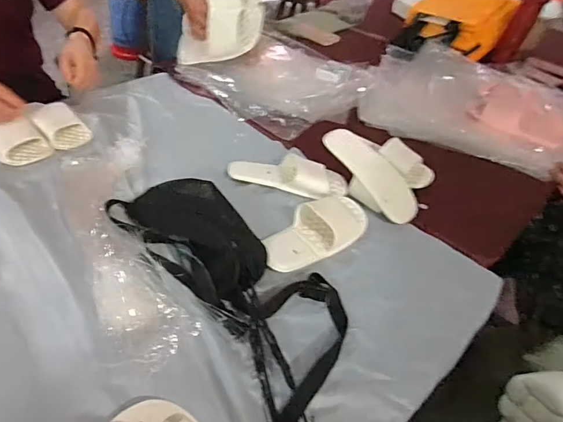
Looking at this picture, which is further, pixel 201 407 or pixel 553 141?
pixel 553 141

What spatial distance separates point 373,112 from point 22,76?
93.8 centimetres

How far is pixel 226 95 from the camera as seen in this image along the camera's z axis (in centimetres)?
106.6

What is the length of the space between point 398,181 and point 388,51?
24.02 inches

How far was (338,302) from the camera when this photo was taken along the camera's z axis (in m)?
0.624

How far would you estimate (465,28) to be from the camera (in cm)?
139.3

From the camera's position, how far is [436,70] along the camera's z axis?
1.231 metres

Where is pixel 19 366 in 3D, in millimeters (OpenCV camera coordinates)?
(-339, 201, 453)

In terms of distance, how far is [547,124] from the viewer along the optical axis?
110.1 cm

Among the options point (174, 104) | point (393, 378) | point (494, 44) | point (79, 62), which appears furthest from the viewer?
point (494, 44)

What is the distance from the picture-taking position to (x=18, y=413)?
416 millimetres

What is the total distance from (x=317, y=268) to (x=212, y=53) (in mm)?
661

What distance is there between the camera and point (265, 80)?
1.083m

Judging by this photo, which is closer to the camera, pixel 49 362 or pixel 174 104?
pixel 49 362

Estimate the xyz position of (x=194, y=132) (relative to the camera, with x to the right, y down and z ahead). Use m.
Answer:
(-0.209, -0.183, 0.933)

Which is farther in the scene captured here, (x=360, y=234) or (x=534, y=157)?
(x=534, y=157)

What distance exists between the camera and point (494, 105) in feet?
3.775

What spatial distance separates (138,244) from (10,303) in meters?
0.204

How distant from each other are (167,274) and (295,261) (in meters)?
0.217

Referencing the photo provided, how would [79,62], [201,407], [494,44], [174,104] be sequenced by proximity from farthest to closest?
[494,44] > [174,104] > [79,62] > [201,407]

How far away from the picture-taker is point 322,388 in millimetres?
515

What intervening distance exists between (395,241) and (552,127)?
0.618 meters

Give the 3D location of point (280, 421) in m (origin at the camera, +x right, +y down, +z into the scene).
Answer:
(-0.002, 0.255, 0.468)
